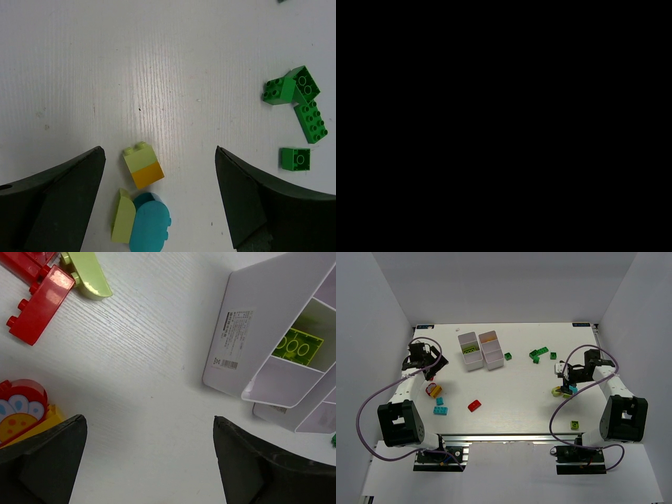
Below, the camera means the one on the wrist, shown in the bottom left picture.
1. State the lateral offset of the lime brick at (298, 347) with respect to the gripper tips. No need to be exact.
Right: 15 cm
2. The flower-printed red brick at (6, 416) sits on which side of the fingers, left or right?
Left
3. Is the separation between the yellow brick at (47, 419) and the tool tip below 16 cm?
Yes
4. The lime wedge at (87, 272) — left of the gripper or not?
Yes
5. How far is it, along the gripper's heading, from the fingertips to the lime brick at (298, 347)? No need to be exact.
11 cm
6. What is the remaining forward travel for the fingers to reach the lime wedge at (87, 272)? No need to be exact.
11 cm
